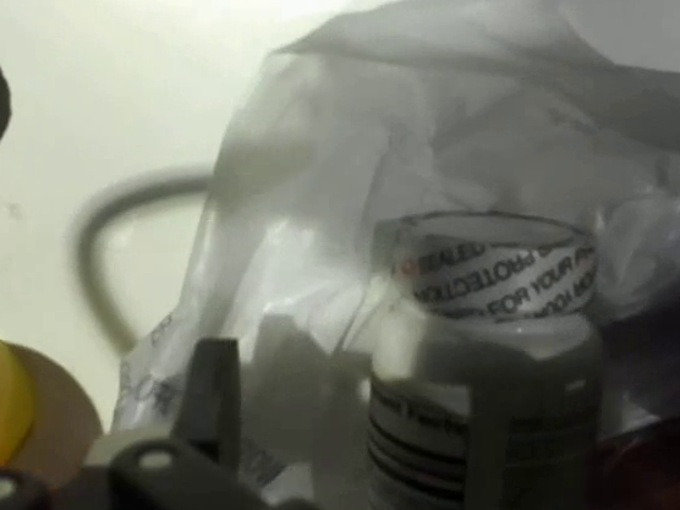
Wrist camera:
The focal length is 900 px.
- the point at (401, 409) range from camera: 17.4 centimetres
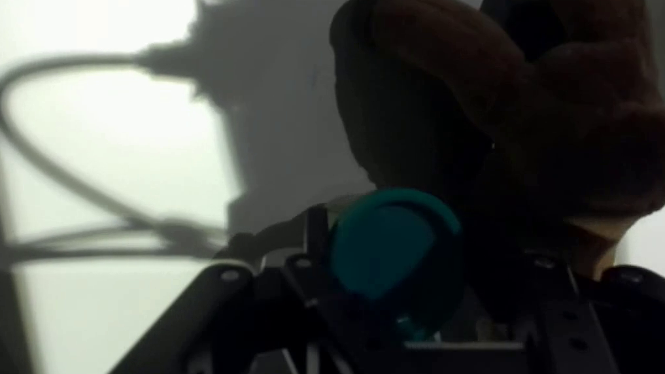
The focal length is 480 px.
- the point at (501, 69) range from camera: 15.6 centimetres
